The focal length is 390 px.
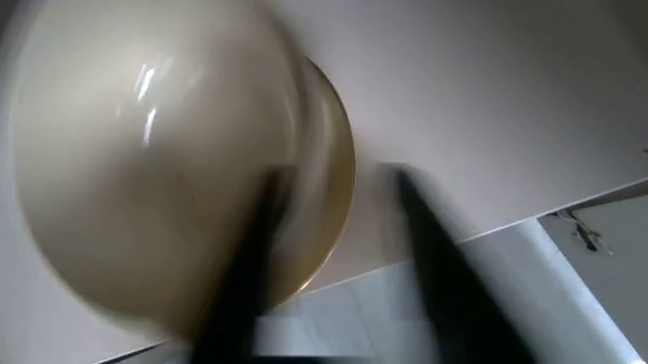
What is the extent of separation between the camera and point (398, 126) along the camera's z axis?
19.1 centimetres

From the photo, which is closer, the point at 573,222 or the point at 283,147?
the point at 283,147

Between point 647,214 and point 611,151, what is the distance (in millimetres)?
72

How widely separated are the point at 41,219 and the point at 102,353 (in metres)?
0.120

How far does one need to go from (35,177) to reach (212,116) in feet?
0.230

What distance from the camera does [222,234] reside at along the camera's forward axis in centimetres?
16.4

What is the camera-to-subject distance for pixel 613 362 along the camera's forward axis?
485 millimetres

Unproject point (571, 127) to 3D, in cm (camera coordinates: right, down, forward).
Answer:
(10.4, -2.3, 16.8)

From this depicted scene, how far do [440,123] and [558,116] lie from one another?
48 mm

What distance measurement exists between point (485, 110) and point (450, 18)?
4.9 centimetres

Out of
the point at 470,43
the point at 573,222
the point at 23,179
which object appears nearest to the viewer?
the point at 23,179

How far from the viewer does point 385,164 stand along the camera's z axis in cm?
19.1

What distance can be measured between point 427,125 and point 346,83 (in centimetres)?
4.6

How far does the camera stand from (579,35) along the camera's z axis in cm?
17.1

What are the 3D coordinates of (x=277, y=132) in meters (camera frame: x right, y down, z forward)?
(-0.019, -0.020, 0.157)

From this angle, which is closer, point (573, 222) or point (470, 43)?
point (470, 43)

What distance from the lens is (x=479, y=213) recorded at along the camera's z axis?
0.176 m

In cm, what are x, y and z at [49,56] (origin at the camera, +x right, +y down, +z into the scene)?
(-10.1, -4.6, 14.0)

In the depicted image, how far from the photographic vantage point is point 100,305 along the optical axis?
13.9 centimetres

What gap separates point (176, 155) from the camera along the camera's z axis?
0.166 m

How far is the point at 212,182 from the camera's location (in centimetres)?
16.4

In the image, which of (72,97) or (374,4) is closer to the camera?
(72,97)

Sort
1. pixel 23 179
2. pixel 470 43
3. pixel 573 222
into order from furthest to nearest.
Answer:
1. pixel 573 222
2. pixel 470 43
3. pixel 23 179
